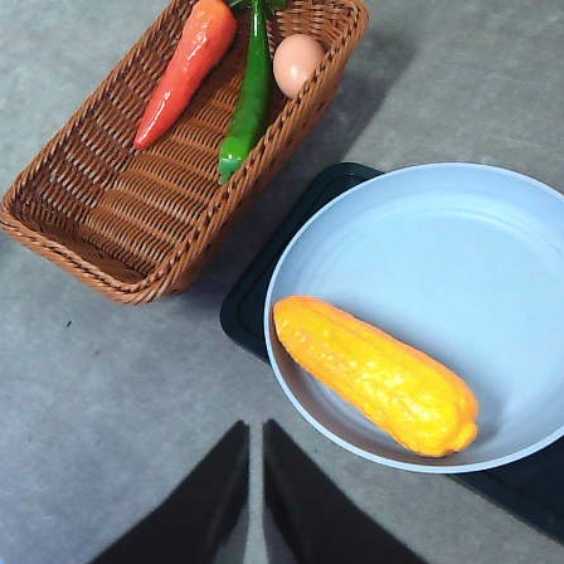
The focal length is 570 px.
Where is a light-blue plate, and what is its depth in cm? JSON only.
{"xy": [520, 241], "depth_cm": 35.0}
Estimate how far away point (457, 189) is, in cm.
37.0
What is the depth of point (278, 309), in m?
0.35
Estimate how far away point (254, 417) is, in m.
0.36
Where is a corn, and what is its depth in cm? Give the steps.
Position in the image: (378, 375)
Edge pixels: (273, 306), (474, 440)
Span in pixels = sqrt((474 - 273)**2 + (440 - 306)**2) = 242 px
Actual span ~ 13.7 cm
Depth = focal length * actual span / span in pixels = 570 * 13.7 / 242 = 32.3 cm
